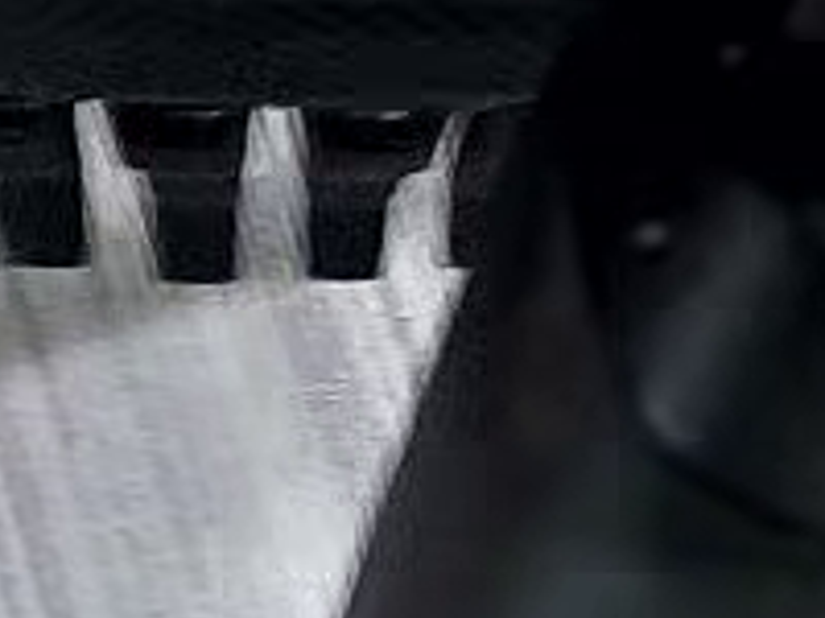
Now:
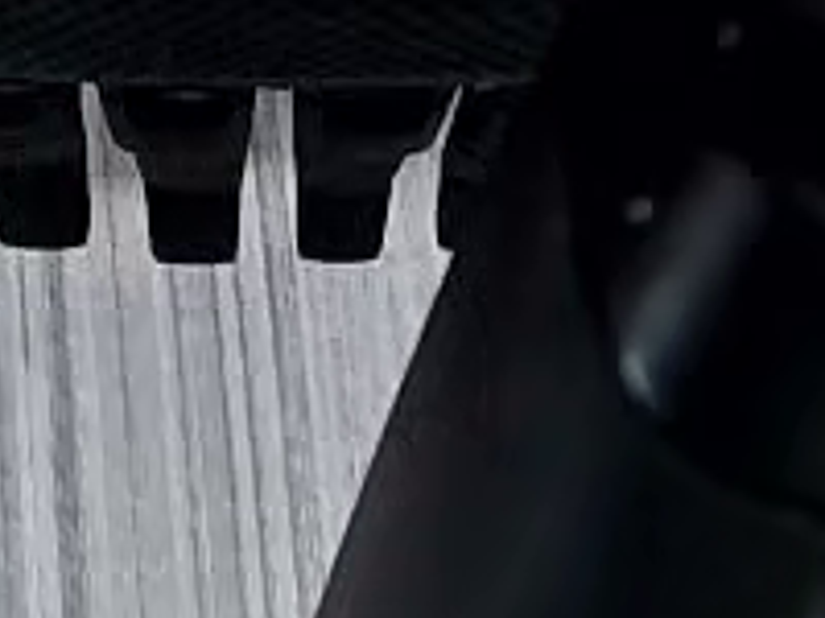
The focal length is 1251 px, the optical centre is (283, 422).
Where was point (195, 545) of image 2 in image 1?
hidden
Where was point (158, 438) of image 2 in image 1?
hidden
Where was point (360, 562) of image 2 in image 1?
on the gripper
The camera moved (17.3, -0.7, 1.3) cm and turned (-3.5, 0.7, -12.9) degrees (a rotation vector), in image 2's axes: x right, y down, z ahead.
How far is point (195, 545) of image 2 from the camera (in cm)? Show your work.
Same point in image 1: hidden, so can't triangulate
Estimated depth ≈ 59.8 cm
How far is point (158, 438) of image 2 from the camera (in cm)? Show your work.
Same point in image 1: hidden, so can't triangulate
Estimated depth ≈ 60.8 cm
